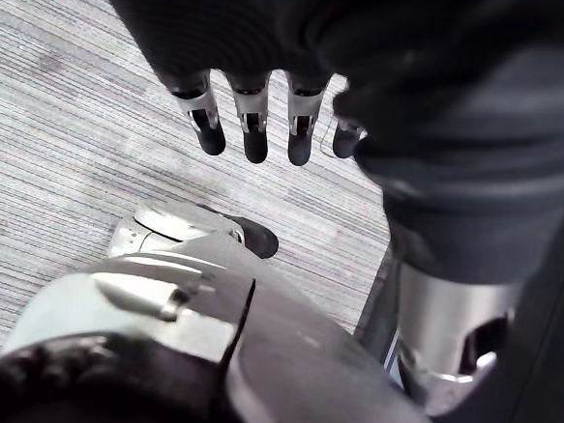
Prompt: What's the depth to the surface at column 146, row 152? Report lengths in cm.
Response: Roughly 53.6cm.

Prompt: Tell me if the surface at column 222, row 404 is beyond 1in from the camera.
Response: yes

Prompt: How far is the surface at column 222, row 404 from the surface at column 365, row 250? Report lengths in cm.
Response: Around 59.2cm.

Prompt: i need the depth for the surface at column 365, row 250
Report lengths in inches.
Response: Its depth is about 24.6in.

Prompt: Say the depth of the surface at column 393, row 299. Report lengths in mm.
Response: It's about 557mm away.

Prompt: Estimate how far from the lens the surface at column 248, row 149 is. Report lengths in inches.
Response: About 7.6in from the camera.

